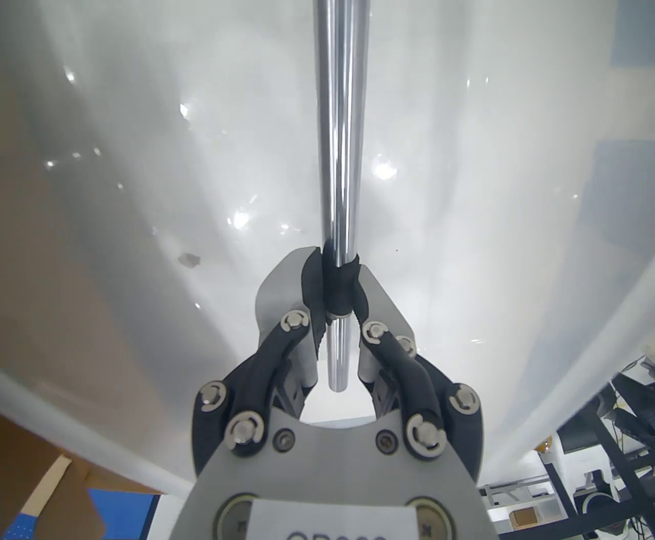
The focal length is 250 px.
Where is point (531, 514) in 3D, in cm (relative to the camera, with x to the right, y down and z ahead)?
(146.0, 170.8, 148.7)

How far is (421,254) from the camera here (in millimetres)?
160

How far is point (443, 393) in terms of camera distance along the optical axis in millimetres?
73

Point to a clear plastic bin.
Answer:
[460,178]

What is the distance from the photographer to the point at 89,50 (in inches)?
3.40

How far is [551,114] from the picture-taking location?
0.360 ft

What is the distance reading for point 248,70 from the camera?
9.6 cm

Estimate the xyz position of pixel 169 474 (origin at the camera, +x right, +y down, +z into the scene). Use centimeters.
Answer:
(-8.7, 11.3, 12.7)

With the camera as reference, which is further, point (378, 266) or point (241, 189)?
point (378, 266)

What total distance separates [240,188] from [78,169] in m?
0.079

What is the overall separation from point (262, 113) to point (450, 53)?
0.083 metres

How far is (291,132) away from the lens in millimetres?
111

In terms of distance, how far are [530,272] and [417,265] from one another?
0.303ft

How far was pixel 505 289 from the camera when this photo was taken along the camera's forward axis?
0.185m

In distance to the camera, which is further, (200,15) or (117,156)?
(117,156)

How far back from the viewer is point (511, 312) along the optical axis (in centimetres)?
20.5

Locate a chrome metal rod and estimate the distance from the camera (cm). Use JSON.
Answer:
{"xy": [340, 128], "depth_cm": 8.5}

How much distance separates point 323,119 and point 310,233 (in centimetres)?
6.7

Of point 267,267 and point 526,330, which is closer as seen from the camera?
point 267,267
